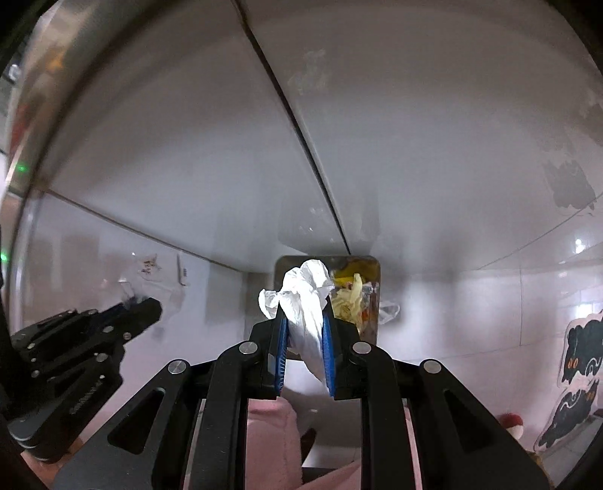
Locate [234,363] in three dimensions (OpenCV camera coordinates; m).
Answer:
(-0.022, 0.038, 0.068)

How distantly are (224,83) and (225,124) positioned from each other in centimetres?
3.4

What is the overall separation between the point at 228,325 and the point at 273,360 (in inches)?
26.16

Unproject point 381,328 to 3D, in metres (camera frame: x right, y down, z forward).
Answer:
(0.244, 0.244, 0.643)

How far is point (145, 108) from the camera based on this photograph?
3.91 inches

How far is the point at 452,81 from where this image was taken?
0.071 m

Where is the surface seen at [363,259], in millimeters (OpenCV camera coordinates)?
(106, 20, 381)

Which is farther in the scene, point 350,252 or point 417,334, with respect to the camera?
point 417,334

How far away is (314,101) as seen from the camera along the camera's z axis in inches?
4.09

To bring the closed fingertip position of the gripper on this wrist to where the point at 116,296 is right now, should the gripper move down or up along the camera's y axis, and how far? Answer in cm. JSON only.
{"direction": "down", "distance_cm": 5.1}

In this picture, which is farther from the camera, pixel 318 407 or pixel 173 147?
pixel 318 407

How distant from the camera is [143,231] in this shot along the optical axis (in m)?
0.371

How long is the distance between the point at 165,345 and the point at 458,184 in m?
0.572

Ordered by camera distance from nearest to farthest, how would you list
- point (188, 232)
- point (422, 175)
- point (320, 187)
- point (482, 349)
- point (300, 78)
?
point (300, 78)
point (422, 175)
point (320, 187)
point (188, 232)
point (482, 349)

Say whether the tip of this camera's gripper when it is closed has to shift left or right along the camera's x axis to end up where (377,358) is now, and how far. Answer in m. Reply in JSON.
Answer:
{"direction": "right", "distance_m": 0.026}

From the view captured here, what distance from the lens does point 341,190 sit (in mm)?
199

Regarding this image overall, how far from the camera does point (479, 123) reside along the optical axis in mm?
89

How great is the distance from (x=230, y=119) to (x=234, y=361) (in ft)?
0.417

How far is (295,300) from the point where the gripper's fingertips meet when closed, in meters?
0.021

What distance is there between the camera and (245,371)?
0.224 feet

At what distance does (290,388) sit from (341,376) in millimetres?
754

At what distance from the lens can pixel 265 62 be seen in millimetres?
80

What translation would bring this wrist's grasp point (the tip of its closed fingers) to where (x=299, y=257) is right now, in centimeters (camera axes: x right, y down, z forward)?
(-0.2, -1.9, 30.1)

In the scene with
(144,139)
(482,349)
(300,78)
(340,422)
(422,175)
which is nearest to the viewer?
(300,78)

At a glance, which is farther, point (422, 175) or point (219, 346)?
point (219, 346)

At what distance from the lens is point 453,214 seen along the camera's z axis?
0.214 meters

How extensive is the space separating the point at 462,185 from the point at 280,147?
152mm
